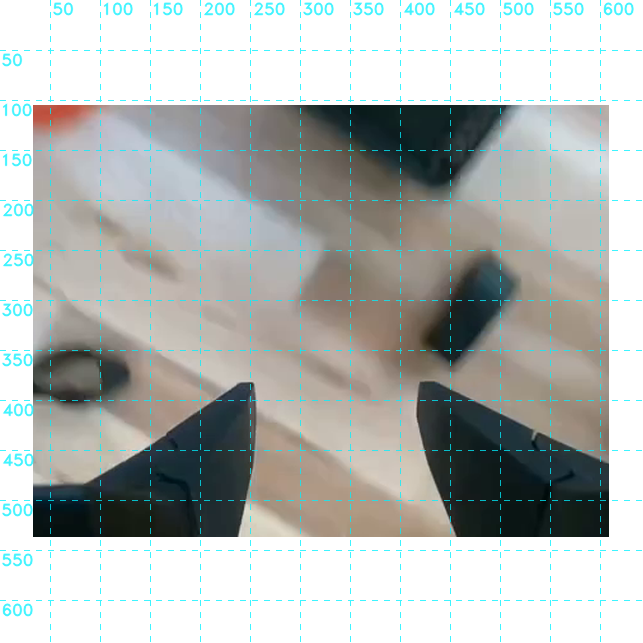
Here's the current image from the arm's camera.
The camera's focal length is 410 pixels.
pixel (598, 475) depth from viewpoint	6 cm.
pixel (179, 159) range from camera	20 cm.
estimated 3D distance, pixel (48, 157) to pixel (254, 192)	10 cm.
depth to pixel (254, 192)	20 cm.
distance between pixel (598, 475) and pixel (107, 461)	22 cm.
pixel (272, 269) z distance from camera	20 cm.
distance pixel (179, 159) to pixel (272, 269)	7 cm.
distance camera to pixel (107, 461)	21 cm.
